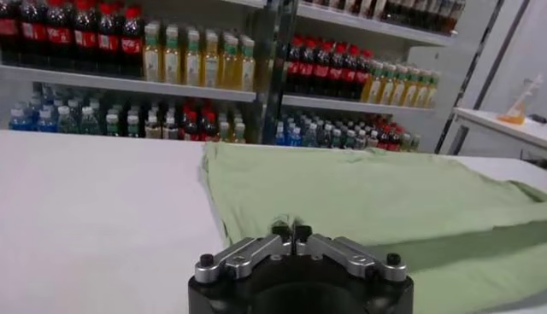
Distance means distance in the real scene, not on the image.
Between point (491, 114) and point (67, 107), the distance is 185.9 centimeters.
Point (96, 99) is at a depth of 115.8 centimeters.
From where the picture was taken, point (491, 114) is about 137.0 centimeters away.
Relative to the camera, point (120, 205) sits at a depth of 30.3 centimeters.
